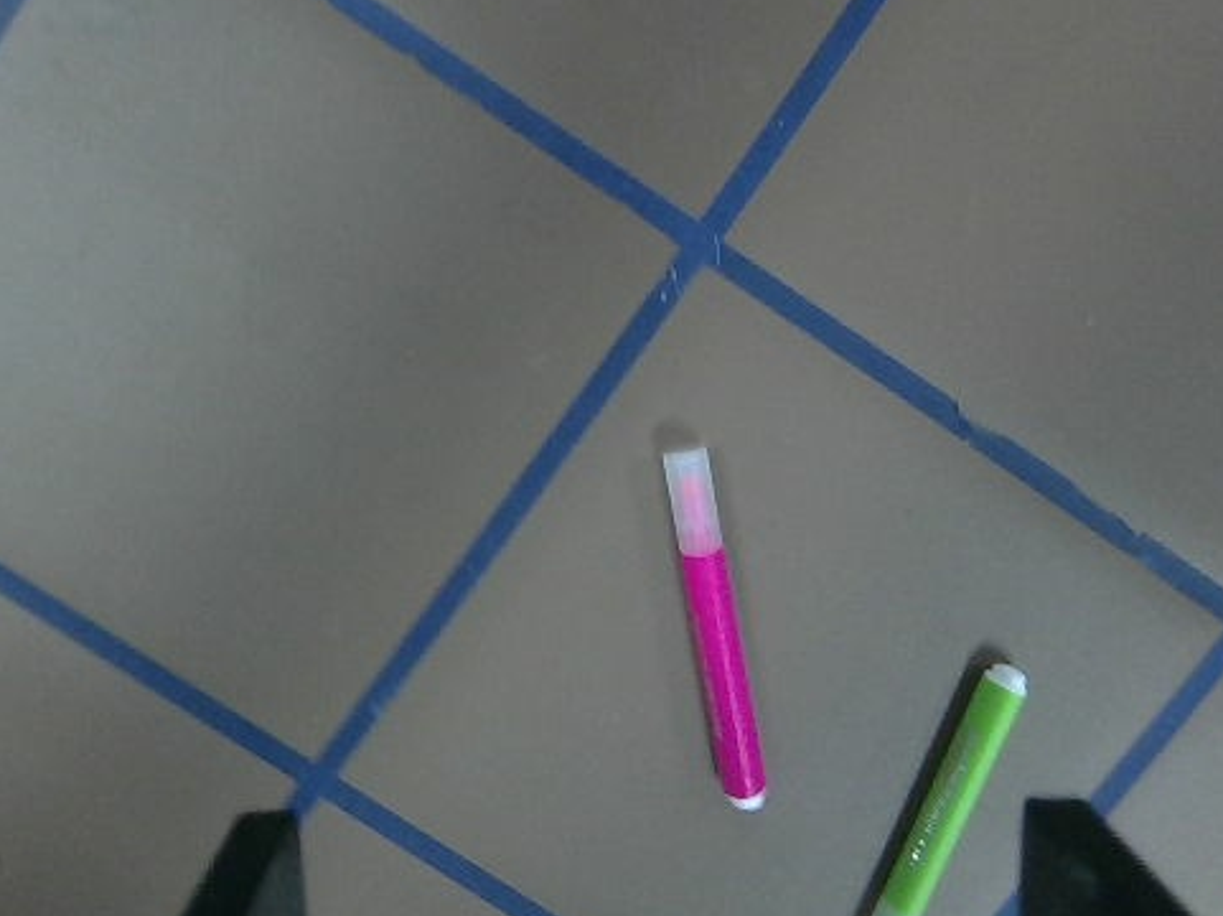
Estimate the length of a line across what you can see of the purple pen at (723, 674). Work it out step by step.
Actual span ~ 13.3 cm
Edges: (686, 452), (747, 810)
Span in the image = sqrt((747 - 686)**2 + (810 - 452)**2) = 363 px
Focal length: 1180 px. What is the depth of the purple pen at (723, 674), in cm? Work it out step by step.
Distance = focal length * actual span / span in the image = 1180 * 13.3 / 363 = 43.2 cm
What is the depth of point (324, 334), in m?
0.411
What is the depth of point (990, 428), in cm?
41.2
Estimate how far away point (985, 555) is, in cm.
41.8
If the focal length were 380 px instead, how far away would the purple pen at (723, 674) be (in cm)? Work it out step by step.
Distance = focal length * actual span / span in the image = 380 * 13.3 / 363 = 13.9 cm
